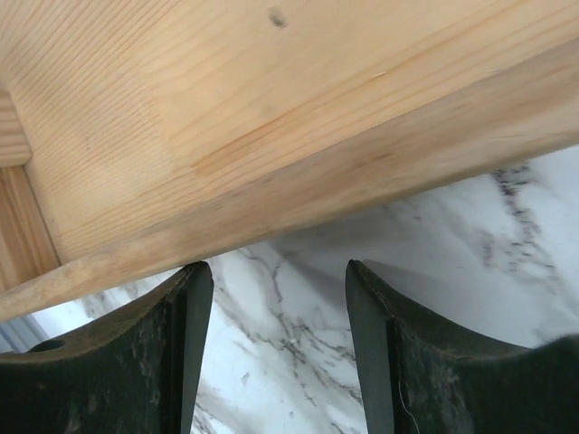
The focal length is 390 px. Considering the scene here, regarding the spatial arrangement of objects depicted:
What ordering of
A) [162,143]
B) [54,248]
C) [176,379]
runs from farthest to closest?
[54,248] > [162,143] > [176,379]

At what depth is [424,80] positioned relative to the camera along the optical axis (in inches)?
4.77

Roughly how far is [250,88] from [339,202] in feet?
0.262

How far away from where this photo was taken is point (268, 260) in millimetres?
175

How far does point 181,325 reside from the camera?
10.8cm

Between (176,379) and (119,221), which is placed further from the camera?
(119,221)

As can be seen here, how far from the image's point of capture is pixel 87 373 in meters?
0.060

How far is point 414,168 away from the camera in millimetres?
84

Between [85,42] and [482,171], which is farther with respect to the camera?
[85,42]

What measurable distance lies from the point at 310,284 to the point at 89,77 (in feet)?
0.527

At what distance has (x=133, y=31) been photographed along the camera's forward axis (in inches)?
7.15

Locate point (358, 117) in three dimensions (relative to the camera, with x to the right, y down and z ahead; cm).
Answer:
(2.4, -3.4, 13.5)

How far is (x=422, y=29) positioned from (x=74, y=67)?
186 mm

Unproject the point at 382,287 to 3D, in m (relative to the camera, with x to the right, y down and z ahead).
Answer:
(0.026, 0.020, 0.112)

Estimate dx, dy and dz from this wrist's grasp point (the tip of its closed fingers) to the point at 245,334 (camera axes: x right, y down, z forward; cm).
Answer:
(-1.7, 3.8, 4.6)

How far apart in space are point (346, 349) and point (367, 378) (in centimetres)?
5.7

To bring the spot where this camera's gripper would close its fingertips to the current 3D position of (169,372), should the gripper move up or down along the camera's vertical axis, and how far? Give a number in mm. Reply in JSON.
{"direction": "down", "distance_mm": 19}

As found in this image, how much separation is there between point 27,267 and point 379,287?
23.8 centimetres

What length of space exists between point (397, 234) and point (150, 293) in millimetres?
84

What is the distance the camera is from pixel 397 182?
0.087 meters

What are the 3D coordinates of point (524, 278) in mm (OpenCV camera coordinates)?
(73, 19, 120)

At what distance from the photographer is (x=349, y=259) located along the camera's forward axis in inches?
5.56

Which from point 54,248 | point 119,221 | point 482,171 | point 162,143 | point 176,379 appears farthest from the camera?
point 54,248

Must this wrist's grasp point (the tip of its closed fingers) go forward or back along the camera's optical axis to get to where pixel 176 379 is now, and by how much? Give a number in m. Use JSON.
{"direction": "back", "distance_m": 0.045}

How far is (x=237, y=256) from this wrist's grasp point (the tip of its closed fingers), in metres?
0.041

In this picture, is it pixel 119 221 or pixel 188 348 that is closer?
pixel 188 348

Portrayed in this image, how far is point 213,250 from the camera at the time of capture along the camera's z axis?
122 mm
